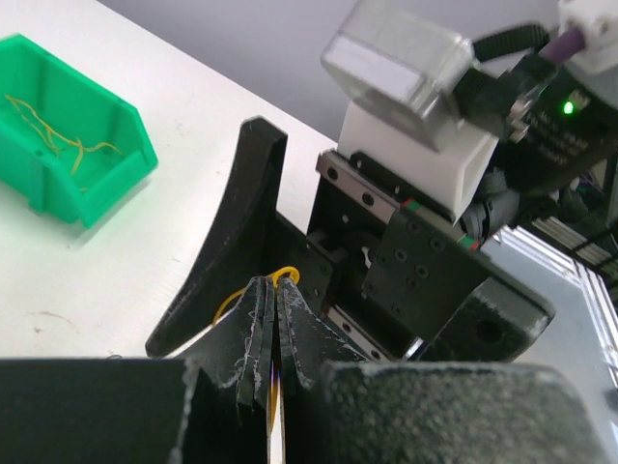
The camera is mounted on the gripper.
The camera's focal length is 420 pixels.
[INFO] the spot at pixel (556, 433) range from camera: 3.1 cm
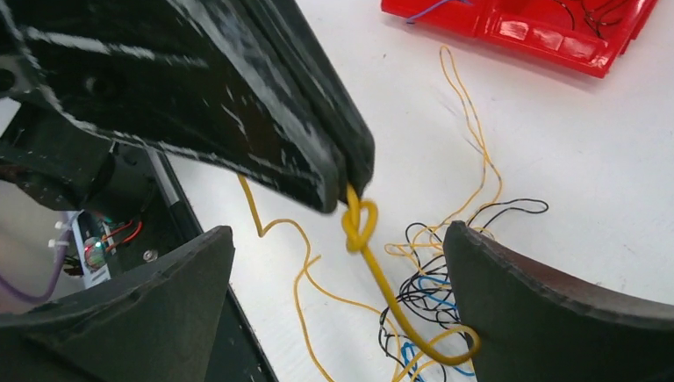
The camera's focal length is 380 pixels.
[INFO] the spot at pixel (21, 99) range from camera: 30.3 cm
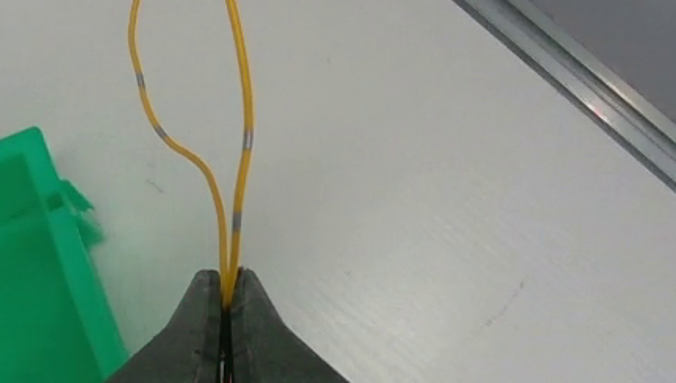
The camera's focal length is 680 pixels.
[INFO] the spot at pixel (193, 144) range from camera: 36.1 cm
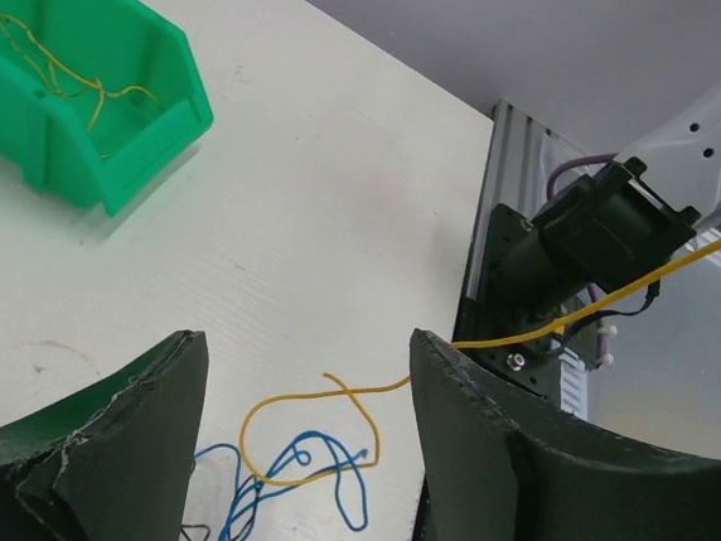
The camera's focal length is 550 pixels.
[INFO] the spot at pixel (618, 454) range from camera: 6.9 cm
